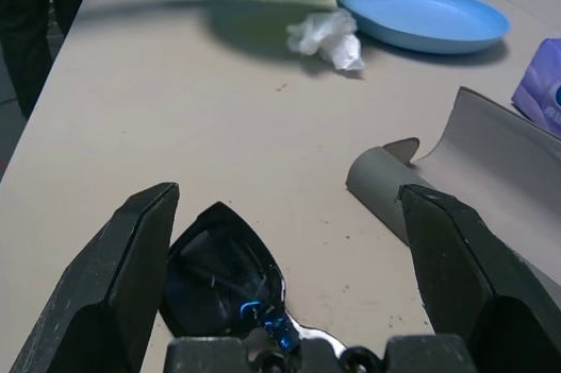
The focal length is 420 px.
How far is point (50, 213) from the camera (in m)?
0.210
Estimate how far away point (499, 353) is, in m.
0.077
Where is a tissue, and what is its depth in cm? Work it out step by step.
Position in the image: (329, 36)
Edge pixels: (291, 50), (357, 38)
Span in the image = sqrt((357 - 291)**2 + (50 - 38)**2) = 67 px
True span ~ 5.9 cm
Distance from the camera = focal length * true span / span in the image = 420 * 5.9 / 67 = 37.0 cm
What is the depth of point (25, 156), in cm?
23.9
